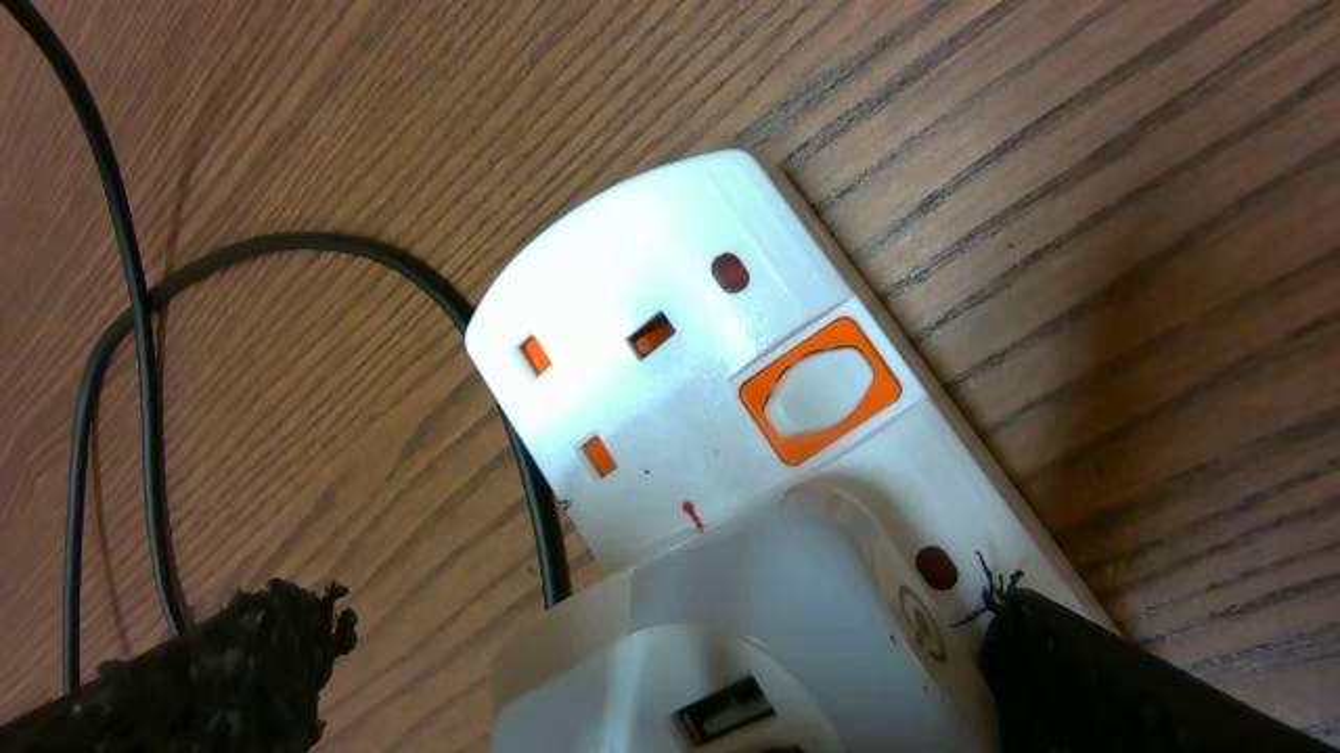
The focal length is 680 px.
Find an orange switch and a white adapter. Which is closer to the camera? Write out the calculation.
Orange switch: pixel (817, 392), depth ~ 10.5 cm
White adapter: pixel (712, 670), depth ~ 8.1 cm
Comparison: 8.1 < 10.5
Closer to the camera: white adapter
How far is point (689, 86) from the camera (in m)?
0.133
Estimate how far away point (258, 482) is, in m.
0.208
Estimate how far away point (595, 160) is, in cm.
14.4
